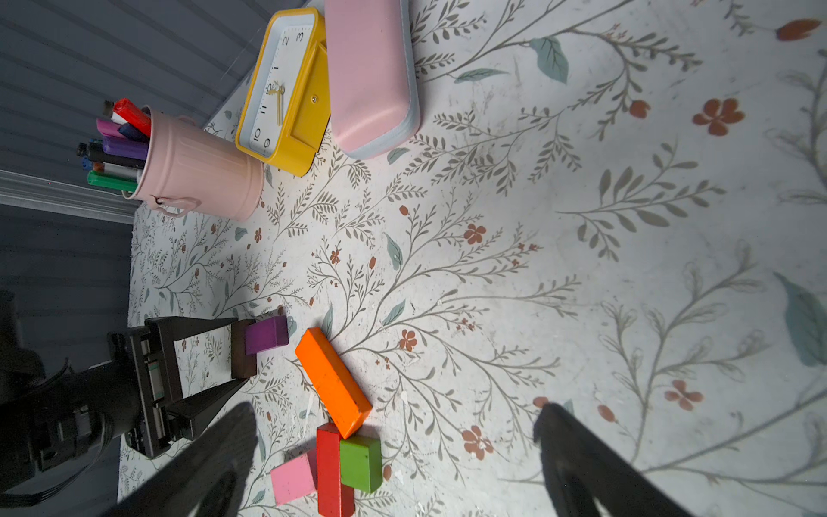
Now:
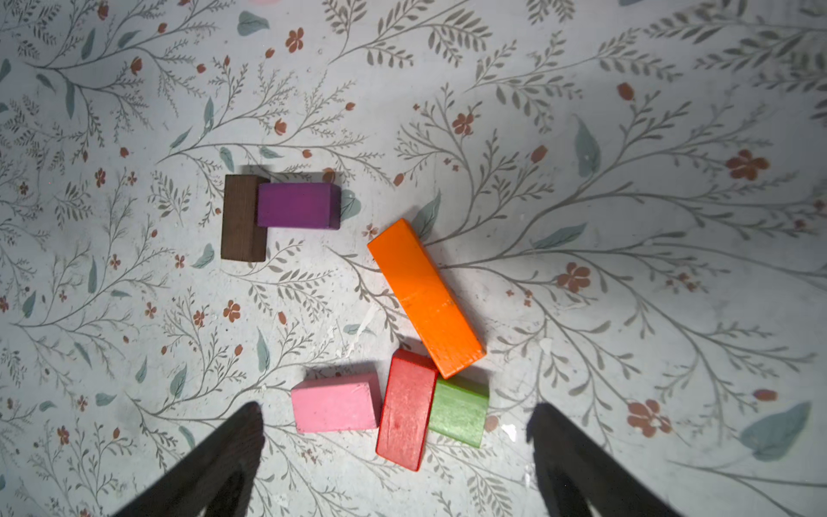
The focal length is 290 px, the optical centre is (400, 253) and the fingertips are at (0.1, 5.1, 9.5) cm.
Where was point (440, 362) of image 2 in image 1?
[340, 428]
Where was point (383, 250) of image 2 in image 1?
[302, 352]
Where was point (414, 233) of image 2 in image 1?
[319, 335]
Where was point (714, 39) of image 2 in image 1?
[436, 165]
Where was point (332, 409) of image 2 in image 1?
[291, 481]
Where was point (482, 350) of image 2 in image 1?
[364, 411]
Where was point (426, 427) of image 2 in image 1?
[339, 484]
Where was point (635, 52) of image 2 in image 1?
[402, 186]
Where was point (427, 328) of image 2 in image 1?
[329, 403]
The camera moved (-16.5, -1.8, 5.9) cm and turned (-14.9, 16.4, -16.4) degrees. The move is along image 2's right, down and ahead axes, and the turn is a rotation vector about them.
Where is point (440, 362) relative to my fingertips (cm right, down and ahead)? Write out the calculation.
Same point in image 1: (340, 428)
Lens distortion: small
Corrected for the turn = (340, 428) rotated by (14.9, -16.4, 16.4) degrees = (219, 317)
Shift in x = 219 - 440 = -221 px
Pixels from centre = 219 - 400 = -181 px
Depth = (focal length * move right - pixels from centre * move ahead) / shift = (290 * (-16.5) - (-181) * 5.9) / (-221) = (-4785 - (-1067.9)) / (-221) = -3717.1 / (-221) = 16.8 cm
Right of the camera ≈ 2.3 cm
Down from the camera ≈ 5.9 cm
Offset = (right, down, depth) - fingertips = (2.3, 5.9, 16.8) - (0.1, 5.1, 9.5) = (2.2, 0.8, 7.3) cm
Would the fingertips close on that exact spot? no
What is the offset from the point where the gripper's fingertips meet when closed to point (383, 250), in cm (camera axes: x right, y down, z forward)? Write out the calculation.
Same point in image 1: (302, 352)
Lens distortion: small
Corrected for the turn = (302, 352) rotated by (14.9, -16.4, 16.4) degrees = (187, 235)
Shift in x = 187 - 383 = -196 px
Pixels from centre = 187 - 400 = -213 px
Depth = (focal length * move right - pixels from centre * move ahead) / shift = (290 * (-16.5) - (-213) * 5.9) / (-196) = (-4785 - (-1256.7)) / (-196) = -3528.3 / (-196) = 18.0 cm
Right of the camera = (x - centre x) * depth / focal length = (383 - 400) * 18.0 / 290 = -1.1 cm
Down from the camera = (y - centre y) * depth / focal length = (250 - 253) * 18.0 / 290 = -0.2 cm
Offset = (right, down, depth) - fingertips = (-1.1, -0.2, 18.0) - (0.1, 5.1, 9.5) = (-1.2, -5.3, 8.5) cm
Would the fingertips close on that exact spot? no
